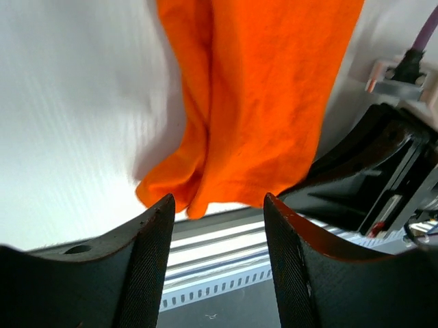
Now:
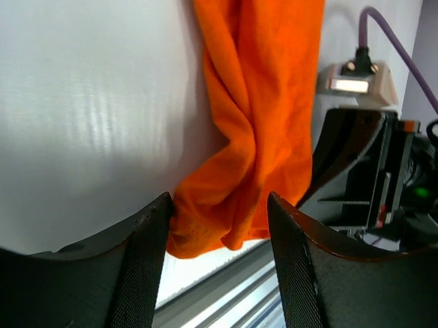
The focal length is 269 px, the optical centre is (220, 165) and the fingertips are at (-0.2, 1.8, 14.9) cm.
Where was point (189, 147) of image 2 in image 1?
[173, 131]
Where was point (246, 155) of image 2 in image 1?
[196, 155]
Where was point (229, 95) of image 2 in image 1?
[194, 104]
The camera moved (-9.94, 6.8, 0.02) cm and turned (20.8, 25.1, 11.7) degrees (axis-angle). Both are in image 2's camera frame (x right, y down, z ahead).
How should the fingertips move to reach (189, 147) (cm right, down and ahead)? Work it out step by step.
Match in image 1: (173, 131)
Lens distortion: small
Corrected for the turn = (173, 131) rotated by (-20.8, -25.1, -11.7) degrees = (31, 262)
Shift in x = 31 - 189 = -158 px
Pixels from centre = 31 - 220 = -189 px
Depth = (focal length * move right - pixels from centre * move ahead) / shift = (269 * (-9.94) - (-189) * 0.02) / (-158) = (-2673.86 - (-3.78)) / (-158) = -2670.08 / (-158) = 16.9 cm
Right of the camera = (x - centre x) * depth / focal length = (189 - 220) * 16.9 / 269 = -1.9 cm
Down from the camera = (y - centre y) * depth / focal length = (147 - 165) * 16.9 / 269 = -1.1 cm
Offset = (right, down, depth) - fingertips = (-1.9, -1.1, 16.9) - (-0.2, 1.8, 14.9) = (-1.7, -2.9, 2.0) cm
Would the fingertips close on that exact spot? no
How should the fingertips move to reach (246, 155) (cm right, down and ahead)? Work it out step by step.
Match in image 1: (196, 155)
Lens distortion: small
Corrected for the turn = (196, 155) rotated by (-20.8, -25.1, -11.7) degrees = (66, 284)
Shift in x = 66 - 246 = -180 px
Pixels from centre = 66 - 220 = -154 px
Depth = (focal length * move right - pixels from centre * move ahead) / shift = (269 * (-9.94) - (-154) * 0.02) / (-180) = (-2673.86 - (-3.08)) / (-180) = -2670.78 / (-180) = 14.8 cm
Right of the camera = (x - centre x) * depth / focal length = (246 - 220) * 14.8 / 269 = 1.4 cm
Down from the camera = (y - centre y) * depth / focal length = (155 - 165) * 14.8 / 269 = -0.6 cm
Offset = (right, down, depth) - fingertips = (1.4, -0.6, 14.8) - (-0.2, 1.8, 14.9) = (1.6, -2.4, -0.1) cm
Would the fingertips close on that exact spot? no
